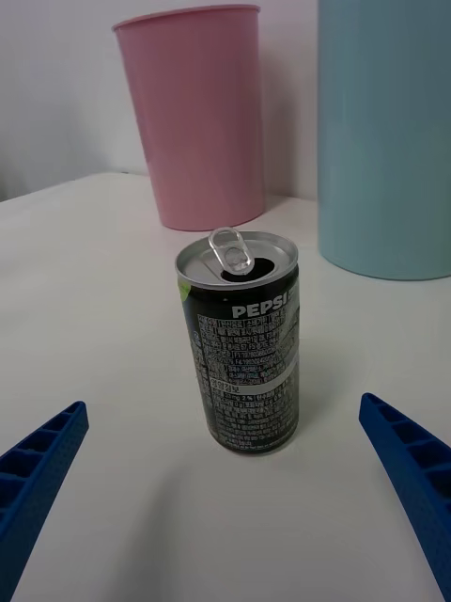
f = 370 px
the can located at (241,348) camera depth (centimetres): 15.1
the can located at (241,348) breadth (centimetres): 5.0
